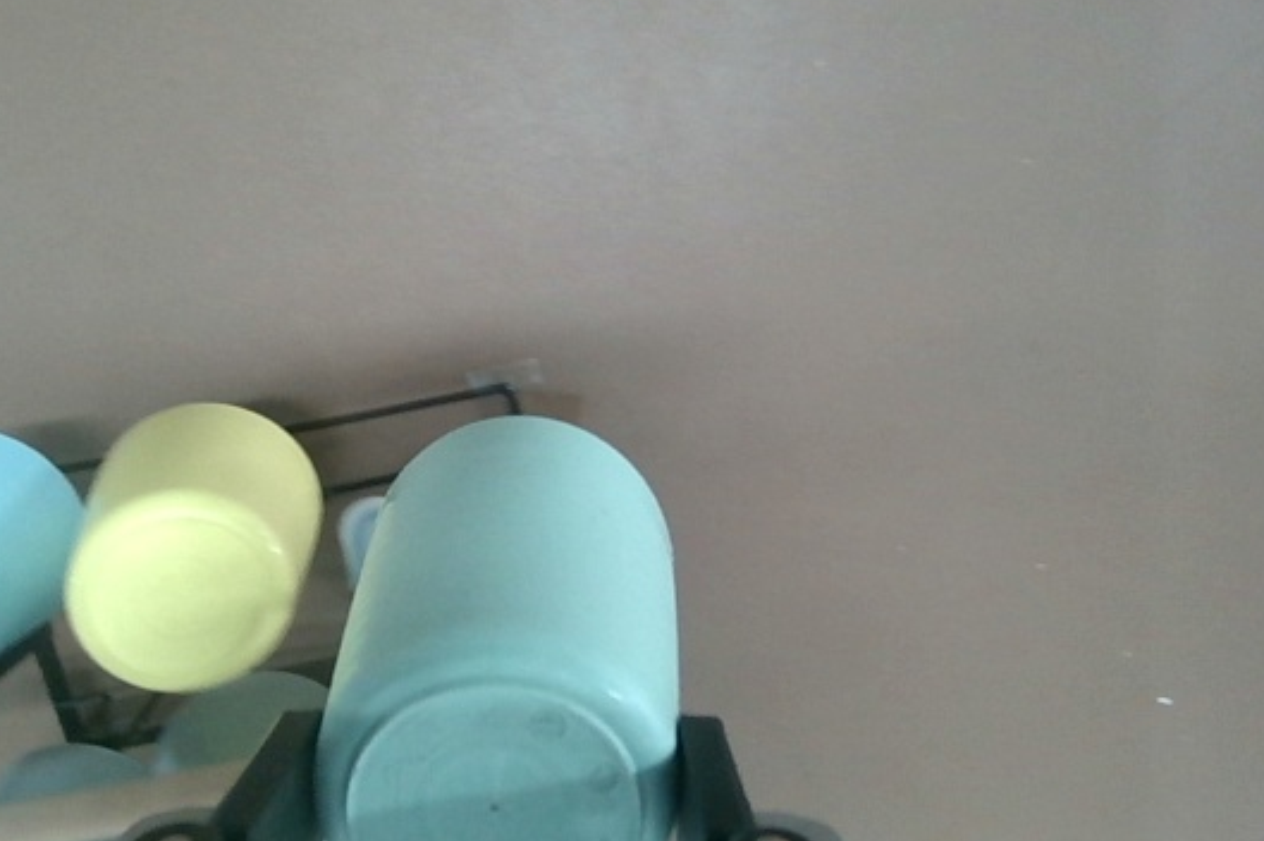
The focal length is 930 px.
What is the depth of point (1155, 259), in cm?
39.5
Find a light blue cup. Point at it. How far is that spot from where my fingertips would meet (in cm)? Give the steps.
Where the fingertips would meet: at (506, 760), depth ≈ 16.4 cm
Light blue cup: at (500, 720), depth ≈ 13.5 cm
Forward = object depth - fingertip depth = 13.5 - 16.4 = -2.9 cm
Right of the fingertips ≈ 0.1 cm
Down from the fingertips ≈ -1.7 cm
Straight-line distance = sqrt(forward^2 + right^2 + down^2) = sqrt((-2.9)^2 + 0.1^2 + (-1.7)^2) = 3.4 cm
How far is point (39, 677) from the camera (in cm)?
40.9
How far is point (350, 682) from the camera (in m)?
0.141
